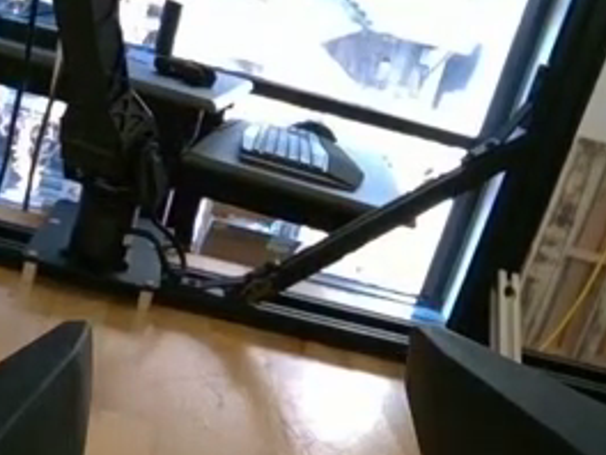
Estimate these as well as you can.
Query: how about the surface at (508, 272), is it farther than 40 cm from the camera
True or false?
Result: True.
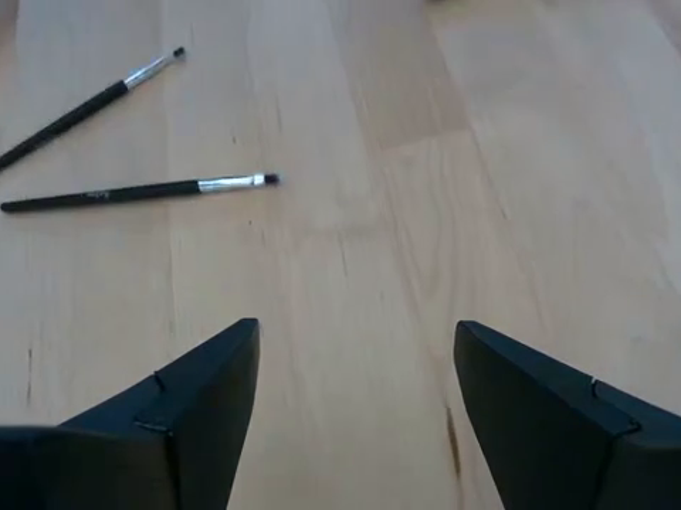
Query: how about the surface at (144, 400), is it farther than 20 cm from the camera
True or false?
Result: False.
